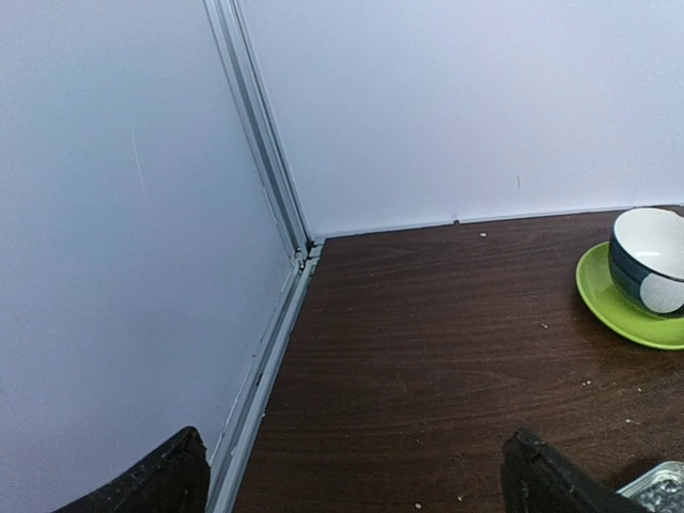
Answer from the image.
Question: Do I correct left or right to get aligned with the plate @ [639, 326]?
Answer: right

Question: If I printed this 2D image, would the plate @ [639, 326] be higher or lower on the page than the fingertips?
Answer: higher

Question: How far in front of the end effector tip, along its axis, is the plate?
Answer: 130 mm

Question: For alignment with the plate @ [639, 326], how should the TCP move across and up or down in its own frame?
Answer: 239 mm right / 54 mm down

